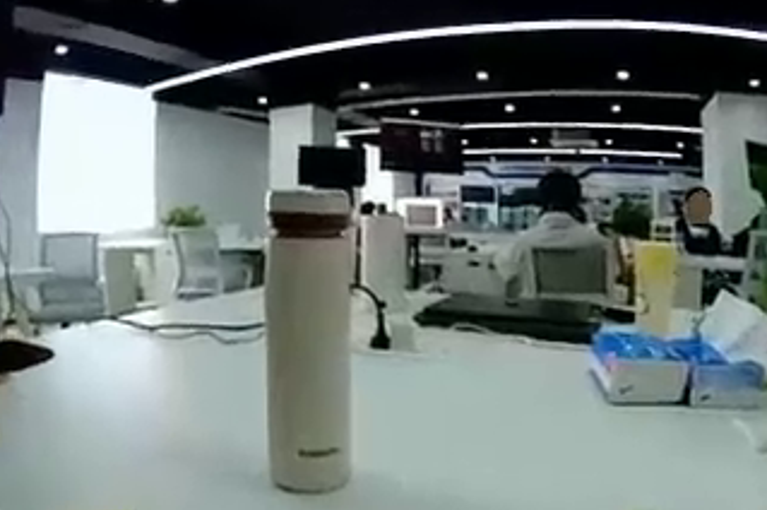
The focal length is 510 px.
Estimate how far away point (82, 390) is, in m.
0.575
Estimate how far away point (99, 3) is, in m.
3.459
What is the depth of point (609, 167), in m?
5.680
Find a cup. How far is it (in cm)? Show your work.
Position in the image: (308, 359)
Opposite edges: (266, 339), (351, 341)
Size in pixels = sqrt((351 - 266)^2 + (341 - 339)^2) = 85 px
Real size: about 6.1 cm
Depth = focal length * real size / size in pixels = 510 * 6.1 / 85 = 36.6 cm
